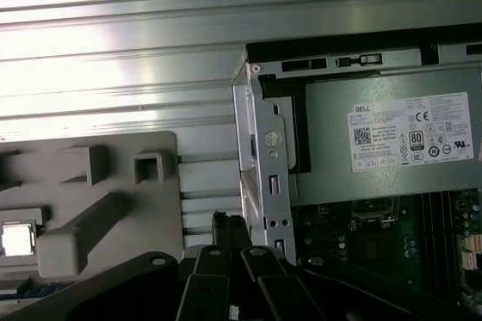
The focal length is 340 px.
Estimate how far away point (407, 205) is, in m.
0.36
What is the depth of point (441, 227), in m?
0.35
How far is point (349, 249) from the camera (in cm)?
35.4
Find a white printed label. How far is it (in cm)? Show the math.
Location: (417, 131)
Edge pixels: (351, 138), (470, 125)
Size in pixels = sqrt((470 - 351)^2 + (138 - 125)^2) = 120 px
Physical size ≈ 7.6 cm
Depth = focal length * physical size / size in pixels = 340 * 7.6 / 120 = 21.5 cm
